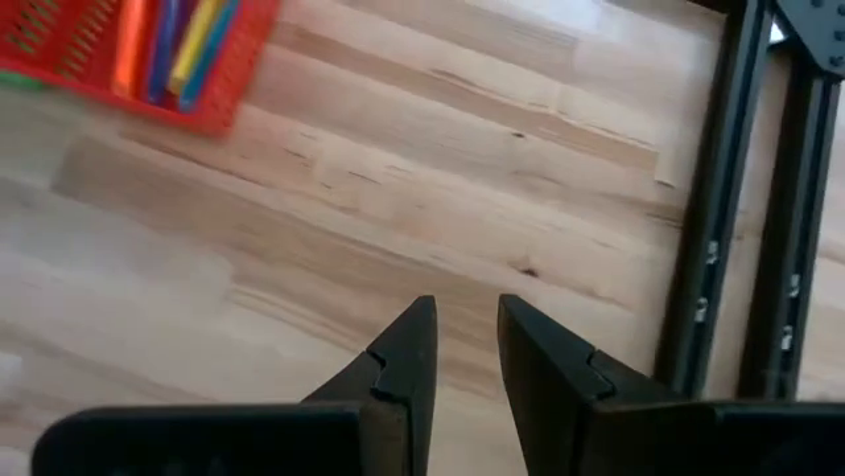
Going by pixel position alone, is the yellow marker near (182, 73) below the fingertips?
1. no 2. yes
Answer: 1
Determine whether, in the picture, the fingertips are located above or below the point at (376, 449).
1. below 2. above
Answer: 2
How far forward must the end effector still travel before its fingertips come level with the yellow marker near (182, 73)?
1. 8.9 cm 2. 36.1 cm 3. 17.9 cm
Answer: 3
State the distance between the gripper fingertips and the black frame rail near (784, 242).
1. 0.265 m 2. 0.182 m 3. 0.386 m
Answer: 1
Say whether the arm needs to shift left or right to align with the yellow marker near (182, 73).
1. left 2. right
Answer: 1
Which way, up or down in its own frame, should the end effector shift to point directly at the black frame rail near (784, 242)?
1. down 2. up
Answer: 1
